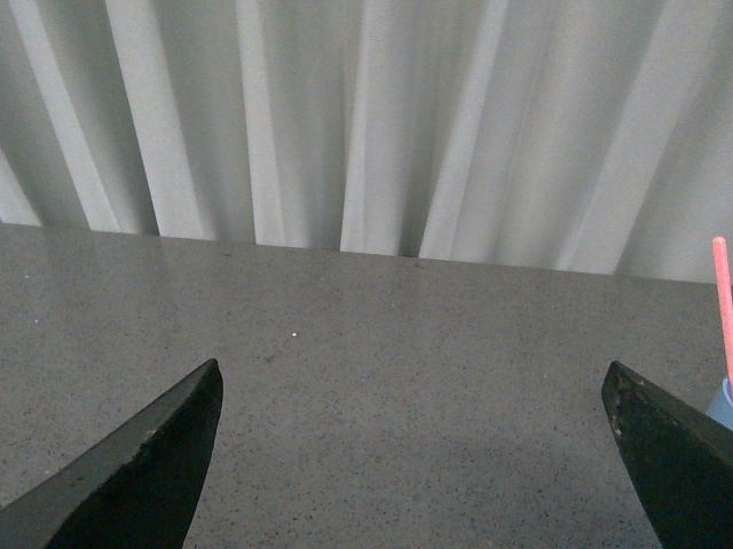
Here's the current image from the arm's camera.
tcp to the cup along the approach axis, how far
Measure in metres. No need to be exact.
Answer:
0.16 m.
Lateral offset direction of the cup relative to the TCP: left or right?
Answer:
Right.
